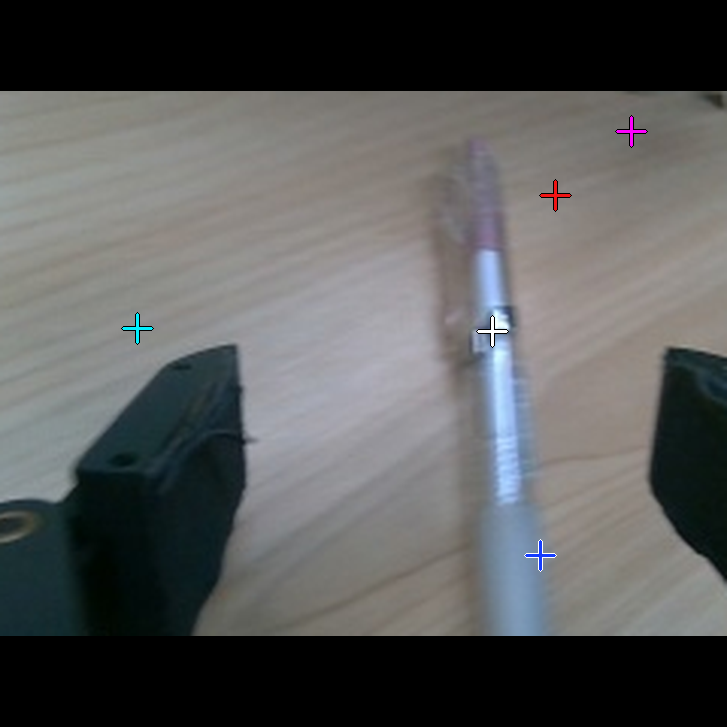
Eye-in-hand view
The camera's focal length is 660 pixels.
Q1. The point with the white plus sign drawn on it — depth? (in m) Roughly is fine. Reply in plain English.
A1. Maybe 0.14 m.

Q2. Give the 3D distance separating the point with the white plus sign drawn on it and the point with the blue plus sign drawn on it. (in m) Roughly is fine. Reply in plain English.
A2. Around 0.05 m, point to point.

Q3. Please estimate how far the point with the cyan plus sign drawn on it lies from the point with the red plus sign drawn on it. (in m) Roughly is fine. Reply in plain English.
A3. That's roughly 0.11 m.

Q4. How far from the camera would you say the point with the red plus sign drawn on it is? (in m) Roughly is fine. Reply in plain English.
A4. About 0.17 m.

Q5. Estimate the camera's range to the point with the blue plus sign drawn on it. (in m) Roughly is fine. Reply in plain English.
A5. Roughly 0.12 m from the viewpoint.

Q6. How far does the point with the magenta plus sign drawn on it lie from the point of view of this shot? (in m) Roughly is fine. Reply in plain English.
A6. Roughly 0.20 m from the viewpoint.

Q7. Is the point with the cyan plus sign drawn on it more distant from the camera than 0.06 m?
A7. yep

